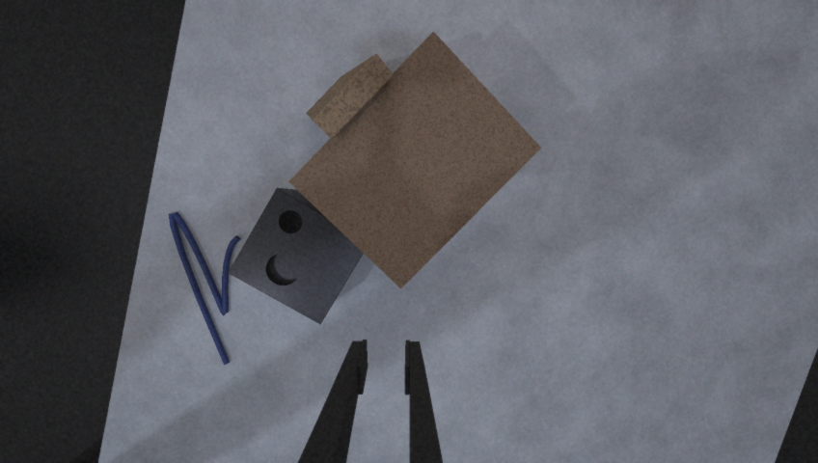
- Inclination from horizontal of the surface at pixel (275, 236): 0 degrees
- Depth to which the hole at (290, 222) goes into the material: 3 centimetres
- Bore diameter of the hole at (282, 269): 3 centimetres
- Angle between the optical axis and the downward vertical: 6 degrees
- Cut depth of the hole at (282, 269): 1 centimetre
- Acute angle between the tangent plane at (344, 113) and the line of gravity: 69 degrees
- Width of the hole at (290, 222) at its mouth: 2 centimetres
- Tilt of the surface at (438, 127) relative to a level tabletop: 0 degrees
